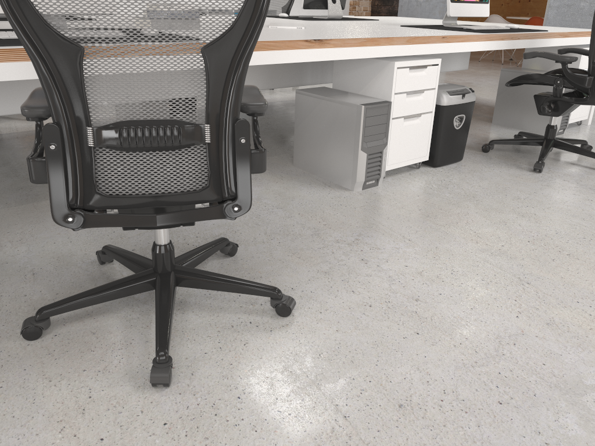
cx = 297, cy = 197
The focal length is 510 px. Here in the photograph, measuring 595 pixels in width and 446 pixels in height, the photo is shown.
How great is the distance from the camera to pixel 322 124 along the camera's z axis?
2.78 metres

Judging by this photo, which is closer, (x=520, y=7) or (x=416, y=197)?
(x=416, y=197)

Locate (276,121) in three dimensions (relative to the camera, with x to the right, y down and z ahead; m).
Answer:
(-0.17, -0.61, 4.16)

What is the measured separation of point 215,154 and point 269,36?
1.19 m

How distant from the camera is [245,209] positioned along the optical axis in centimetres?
129

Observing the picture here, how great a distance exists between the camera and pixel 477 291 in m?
1.80

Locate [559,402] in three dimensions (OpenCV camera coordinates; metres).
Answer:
(0.67, 0.52, 1.31)

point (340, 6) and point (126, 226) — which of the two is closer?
point (126, 226)

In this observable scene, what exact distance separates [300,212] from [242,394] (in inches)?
47.4

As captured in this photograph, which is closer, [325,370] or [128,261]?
[325,370]

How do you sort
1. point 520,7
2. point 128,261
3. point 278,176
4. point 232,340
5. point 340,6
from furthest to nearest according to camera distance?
point 520,7
point 340,6
point 278,176
point 128,261
point 232,340

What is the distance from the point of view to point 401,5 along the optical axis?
27.9 feet

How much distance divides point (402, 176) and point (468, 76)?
472 centimetres

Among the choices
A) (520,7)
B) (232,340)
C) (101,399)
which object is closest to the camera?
(101,399)

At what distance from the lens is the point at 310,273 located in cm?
188

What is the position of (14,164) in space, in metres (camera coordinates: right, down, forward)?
(-1.61, -0.19, 2.94)

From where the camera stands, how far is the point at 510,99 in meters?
4.17

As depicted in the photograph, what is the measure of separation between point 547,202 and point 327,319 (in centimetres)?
161

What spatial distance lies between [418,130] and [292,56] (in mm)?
1029

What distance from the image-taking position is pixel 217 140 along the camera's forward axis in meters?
1.29

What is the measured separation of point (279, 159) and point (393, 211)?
966 mm

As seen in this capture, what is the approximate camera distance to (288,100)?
16.4 feet

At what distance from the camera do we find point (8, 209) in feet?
7.64
